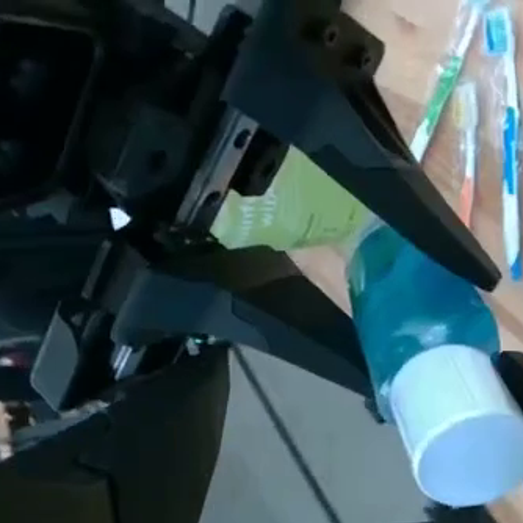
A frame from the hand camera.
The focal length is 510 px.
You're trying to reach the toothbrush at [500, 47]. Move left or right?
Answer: right
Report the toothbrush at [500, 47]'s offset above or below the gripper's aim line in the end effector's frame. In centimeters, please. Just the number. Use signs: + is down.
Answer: -8.5
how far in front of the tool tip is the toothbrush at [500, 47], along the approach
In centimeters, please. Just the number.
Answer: 28.0
